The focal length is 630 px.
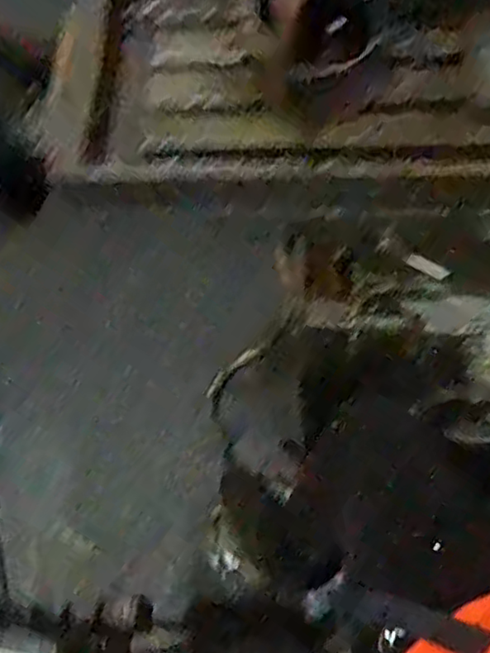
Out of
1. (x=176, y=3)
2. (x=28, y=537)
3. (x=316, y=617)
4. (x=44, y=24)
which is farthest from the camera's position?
(x=44, y=24)

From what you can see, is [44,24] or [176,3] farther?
[44,24]

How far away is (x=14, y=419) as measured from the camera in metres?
1.404

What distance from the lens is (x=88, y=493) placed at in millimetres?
1370

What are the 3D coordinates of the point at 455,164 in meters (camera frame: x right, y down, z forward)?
(0.176, -0.124, 0.558)

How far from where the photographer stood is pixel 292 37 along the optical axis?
57.9 cm

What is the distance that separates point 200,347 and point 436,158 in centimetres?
92.5

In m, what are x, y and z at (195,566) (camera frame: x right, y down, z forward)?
(-0.114, 0.544, 1.325)

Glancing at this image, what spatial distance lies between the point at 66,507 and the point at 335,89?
1.082m

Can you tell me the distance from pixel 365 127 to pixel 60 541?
3.620 feet

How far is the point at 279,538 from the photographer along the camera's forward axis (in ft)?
3.426

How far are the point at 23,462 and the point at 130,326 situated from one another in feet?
1.271

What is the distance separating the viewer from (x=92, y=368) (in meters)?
1.469

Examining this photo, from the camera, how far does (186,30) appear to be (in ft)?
2.192

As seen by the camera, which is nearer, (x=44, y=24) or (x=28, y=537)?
(x=28, y=537)

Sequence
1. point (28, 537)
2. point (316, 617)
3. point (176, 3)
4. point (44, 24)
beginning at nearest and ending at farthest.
point (176, 3), point (316, 617), point (28, 537), point (44, 24)

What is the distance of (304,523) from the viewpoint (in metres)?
1.060

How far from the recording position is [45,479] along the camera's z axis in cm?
136.8

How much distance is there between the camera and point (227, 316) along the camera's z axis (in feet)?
4.697

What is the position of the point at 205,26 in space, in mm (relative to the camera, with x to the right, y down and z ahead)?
(-33, -255, 657)

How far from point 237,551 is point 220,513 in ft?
0.240

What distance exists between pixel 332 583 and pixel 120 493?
0.582 metres

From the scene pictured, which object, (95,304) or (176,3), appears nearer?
(176,3)
